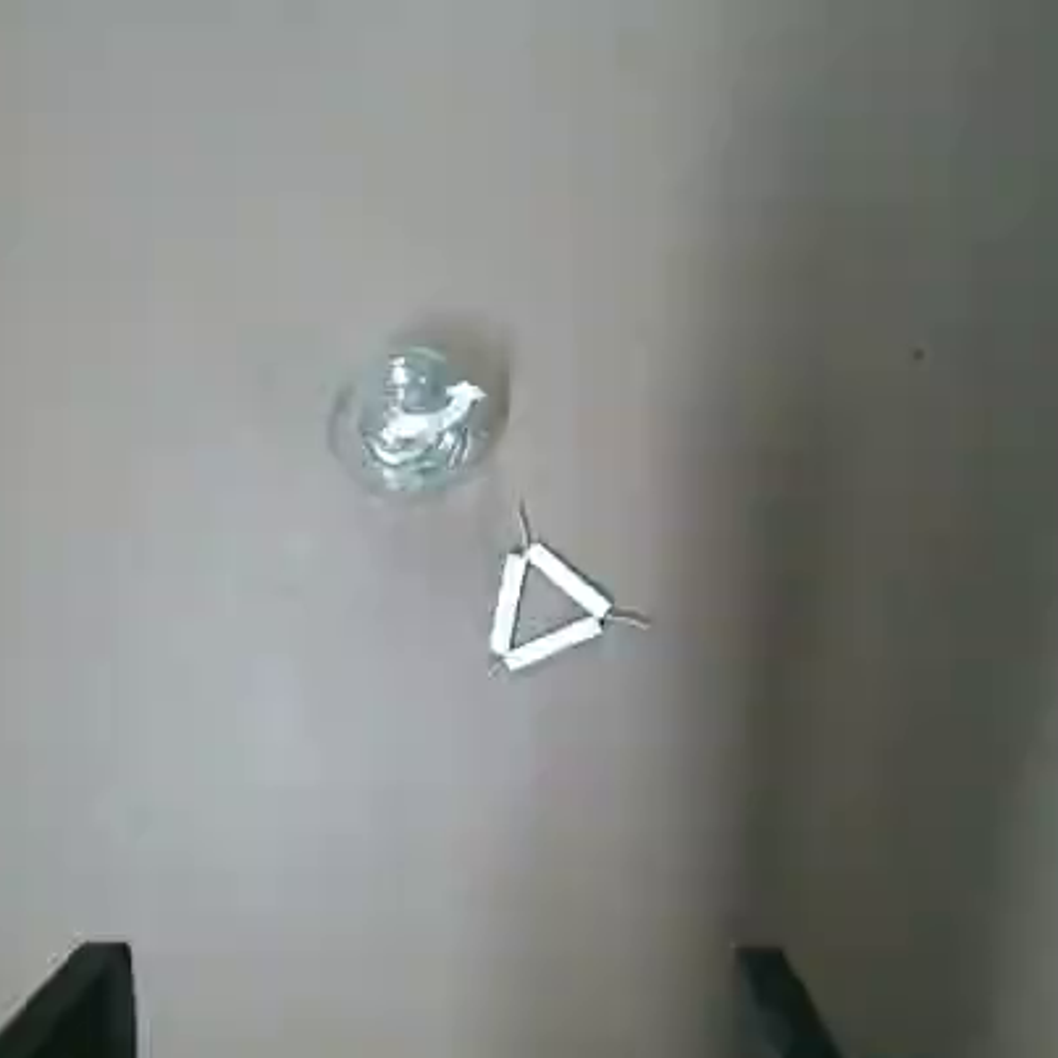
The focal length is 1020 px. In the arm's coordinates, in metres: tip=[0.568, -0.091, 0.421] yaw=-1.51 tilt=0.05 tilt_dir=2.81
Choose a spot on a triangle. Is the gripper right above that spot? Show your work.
Triangle: pixel (515, 605)
Spot straight below the gripper: (504, 592)
Error right in the picture ≈ 0.006 m
Error up in the picture ≈ -0.007 m
Picture right, in the arm's axes = (cos(yaw), sin(yaw)) = (cos(-1.51), sin(-1.51)) = (0.061, -0.998)
Picture up, in the arm's axes = (-sin(yaw), cos(yaw)) = (0.998, 0.061)
Move = error right * picture right + error up * picture up = 0.006 * (0.061, -0.998) + (-0.007) * (0.998, 0.061) = (-0.007, -0.006) m
Target = tip + move = (0.568, -0.091) + (-0.007, -0.006) = (0.561, -0.097) m
Length of the move = sqrt((-0.007)^2 + (-0.006)^2) = 0.009 m
Lined up (within 0.02 m)? 0.009 < 0.02, so yes
